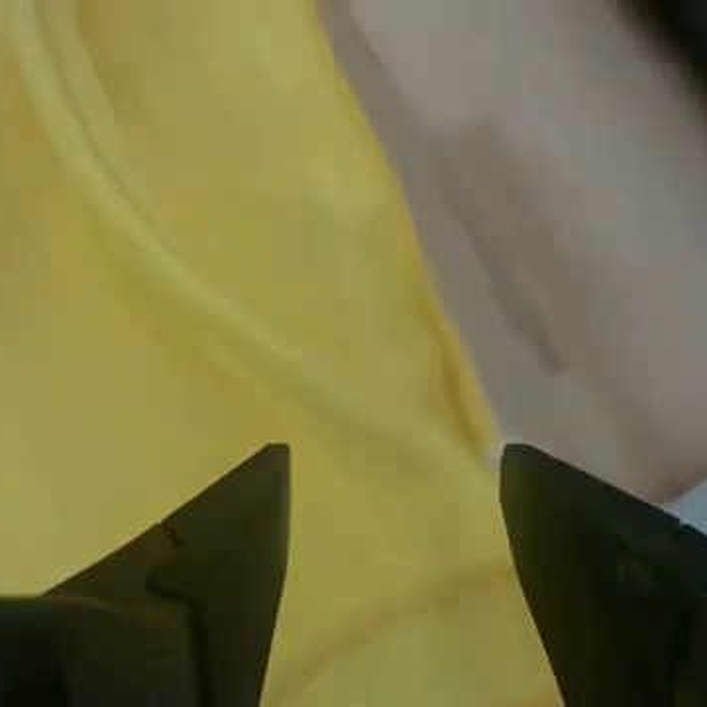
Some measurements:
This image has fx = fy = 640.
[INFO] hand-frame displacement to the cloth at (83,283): 9 centimetres left / 1 centimetre up / 10 centimetres forward
